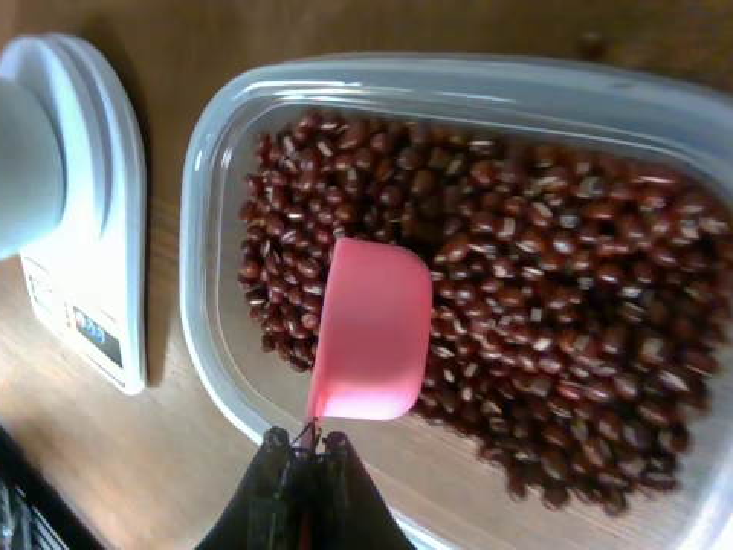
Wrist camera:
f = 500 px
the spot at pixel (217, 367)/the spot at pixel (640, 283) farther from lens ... spot at pixel (217, 367)
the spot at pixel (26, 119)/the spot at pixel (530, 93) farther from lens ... spot at pixel (26, 119)
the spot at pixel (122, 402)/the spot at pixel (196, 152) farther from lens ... spot at pixel (122, 402)
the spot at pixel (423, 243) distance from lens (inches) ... 5.7
